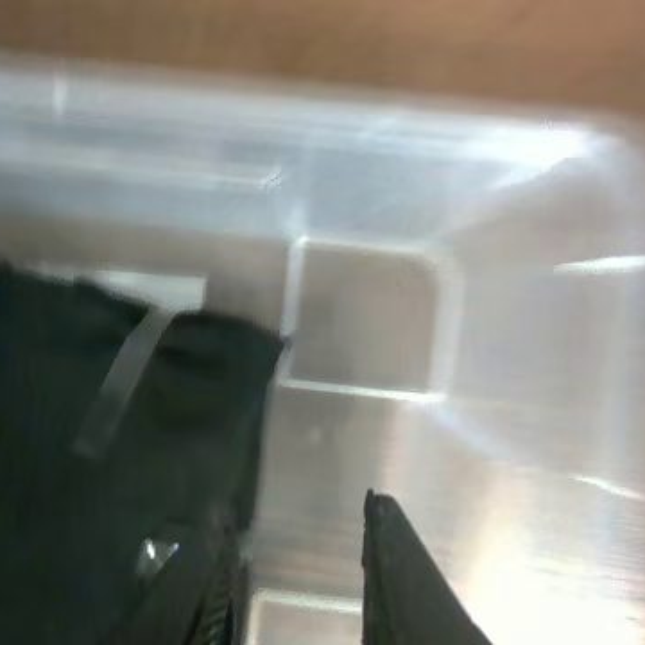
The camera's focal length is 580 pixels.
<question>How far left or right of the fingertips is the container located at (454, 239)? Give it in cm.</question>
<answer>right 8.2</answer>
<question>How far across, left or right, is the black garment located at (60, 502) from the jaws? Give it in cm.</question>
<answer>left 8.1</answer>
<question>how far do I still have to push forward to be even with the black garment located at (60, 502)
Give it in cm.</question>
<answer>9.6</answer>
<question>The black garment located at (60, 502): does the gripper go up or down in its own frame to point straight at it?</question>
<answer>down</answer>
